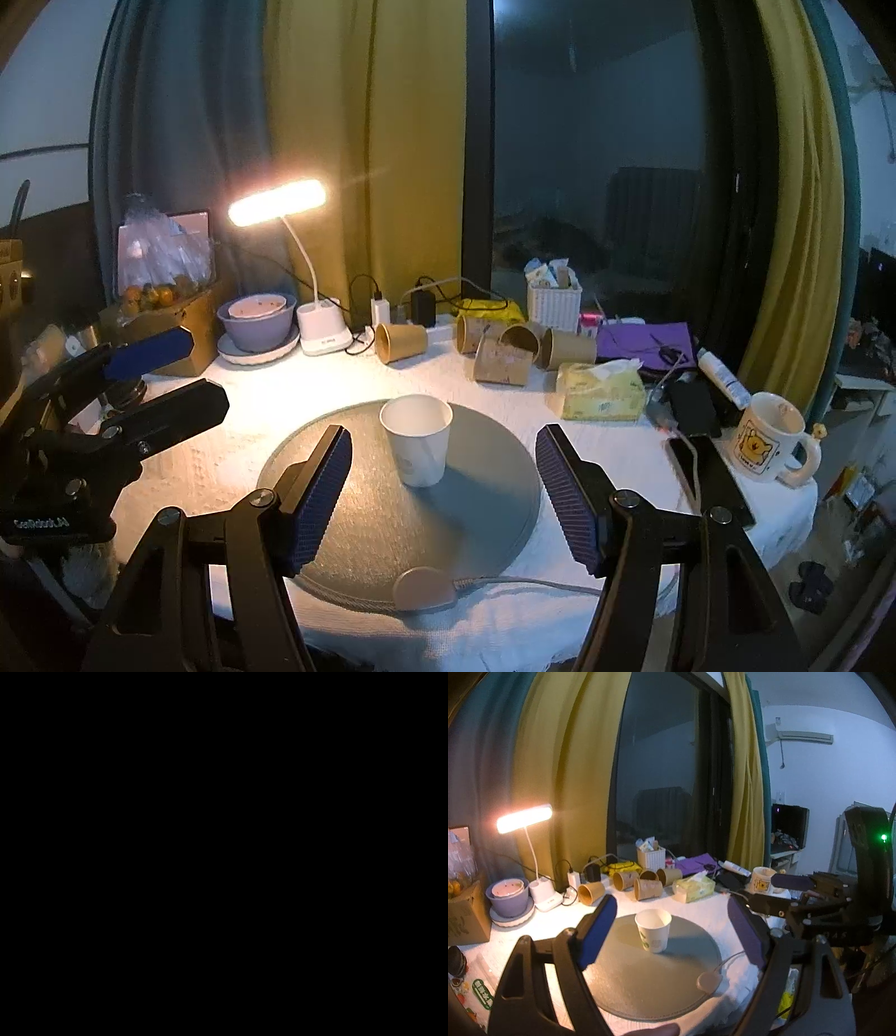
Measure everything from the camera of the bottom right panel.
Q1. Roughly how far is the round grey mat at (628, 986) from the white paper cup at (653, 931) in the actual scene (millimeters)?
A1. 125

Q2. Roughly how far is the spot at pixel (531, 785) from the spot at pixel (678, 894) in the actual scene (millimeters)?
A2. 608

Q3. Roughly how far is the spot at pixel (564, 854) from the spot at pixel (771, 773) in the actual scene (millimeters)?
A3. 2389

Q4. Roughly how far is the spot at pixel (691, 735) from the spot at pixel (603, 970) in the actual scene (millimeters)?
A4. 1412

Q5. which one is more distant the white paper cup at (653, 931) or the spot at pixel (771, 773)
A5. spot at pixel (771, 773)

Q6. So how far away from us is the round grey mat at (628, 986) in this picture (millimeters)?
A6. 241

